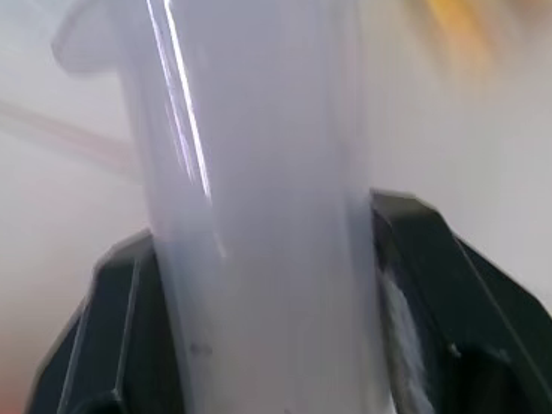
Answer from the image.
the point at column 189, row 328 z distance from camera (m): 0.080
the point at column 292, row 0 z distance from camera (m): 0.075
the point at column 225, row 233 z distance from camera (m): 0.077
